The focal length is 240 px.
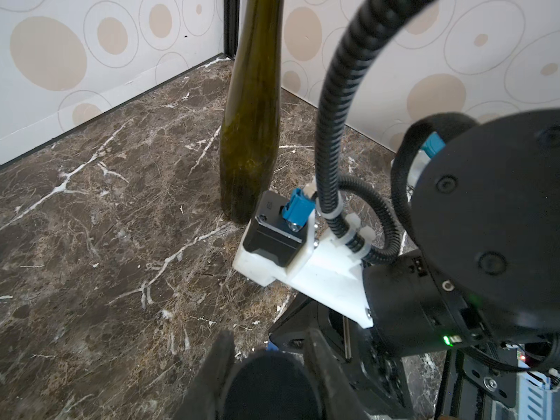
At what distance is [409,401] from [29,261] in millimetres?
446

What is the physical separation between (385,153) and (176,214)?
0.459m

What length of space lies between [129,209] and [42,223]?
115 mm

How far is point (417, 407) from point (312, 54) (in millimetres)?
666

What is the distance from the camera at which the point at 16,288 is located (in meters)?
0.280

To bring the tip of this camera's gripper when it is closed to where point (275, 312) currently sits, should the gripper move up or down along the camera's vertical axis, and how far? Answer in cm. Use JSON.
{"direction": "down", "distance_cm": 8.4}

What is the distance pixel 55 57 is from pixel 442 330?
2.003ft

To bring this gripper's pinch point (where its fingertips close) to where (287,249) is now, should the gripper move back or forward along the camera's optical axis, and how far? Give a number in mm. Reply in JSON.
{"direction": "forward", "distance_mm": 39}

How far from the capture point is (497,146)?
7.9 cm

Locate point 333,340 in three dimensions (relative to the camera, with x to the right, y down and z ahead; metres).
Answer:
(0.036, 0.083, 0.163)

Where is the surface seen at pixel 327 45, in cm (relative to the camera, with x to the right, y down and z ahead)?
(11.0, -36.4, 56.0)

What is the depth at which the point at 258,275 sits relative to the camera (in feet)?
0.485

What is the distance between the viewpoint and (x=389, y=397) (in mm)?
138

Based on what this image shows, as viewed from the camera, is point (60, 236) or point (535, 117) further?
point (60, 236)

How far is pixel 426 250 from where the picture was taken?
8.4cm

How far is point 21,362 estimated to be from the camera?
247 mm

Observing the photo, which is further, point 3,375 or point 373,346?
point 3,375

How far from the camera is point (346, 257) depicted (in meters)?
0.149

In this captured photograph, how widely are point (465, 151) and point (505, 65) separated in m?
0.521

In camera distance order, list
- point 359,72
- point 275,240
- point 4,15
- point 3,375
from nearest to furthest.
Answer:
point 359,72
point 275,240
point 3,375
point 4,15

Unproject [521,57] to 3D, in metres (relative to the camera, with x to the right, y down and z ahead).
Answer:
(0.402, -0.238, 0.414)

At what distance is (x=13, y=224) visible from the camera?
31.7cm

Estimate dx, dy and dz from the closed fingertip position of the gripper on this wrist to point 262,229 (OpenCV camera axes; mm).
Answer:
(-5, -40, 33)

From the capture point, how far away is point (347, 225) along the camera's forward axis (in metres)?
0.137

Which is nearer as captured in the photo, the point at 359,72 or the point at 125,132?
the point at 359,72

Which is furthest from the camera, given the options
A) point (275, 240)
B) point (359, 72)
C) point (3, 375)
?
point (3, 375)

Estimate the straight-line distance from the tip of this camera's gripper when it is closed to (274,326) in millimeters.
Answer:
129
